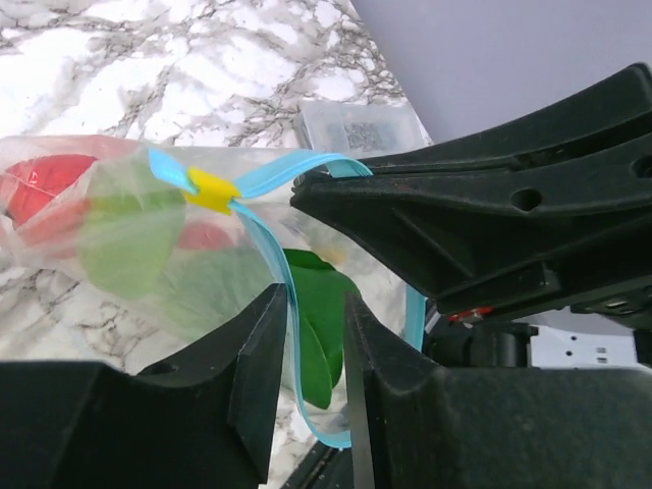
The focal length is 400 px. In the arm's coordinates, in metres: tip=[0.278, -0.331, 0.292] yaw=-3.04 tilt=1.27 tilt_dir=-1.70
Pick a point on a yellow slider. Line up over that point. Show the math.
Yellow slider: pixel (216, 194)
Spot straight below the gripper: (144, 346)
Gap right in the image ≈ -0.035 m (as if seen from straight overhead; perspective puts the point's pixel right of the landing spot)
Gap up in the image ≈ 0.039 m
Image right, in the arm's axes = (cos(yaw), sin(yaw)) = (cos(-3.04), sin(-3.04)) = (-0.995, -0.101)
Image up, in the arm's axes = (-sin(yaw), cos(yaw)) = (0.101, -0.995)
Move = gap right * image right + gap up * image up = -0.035 * (-0.995, -0.101) + 0.039 * (0.101, -0.995) = (0.039, -0.035) m
New position = tip + move = (0.278, -0.331) + (0.039, -0.035) = (0.317, -0.366) m
Length of the move = sqrt(0.039^2 + (-0.035)^2) = 0.052 m
Lined up before the move (within 0.02 m)? 0.052 >= 0.02, so no
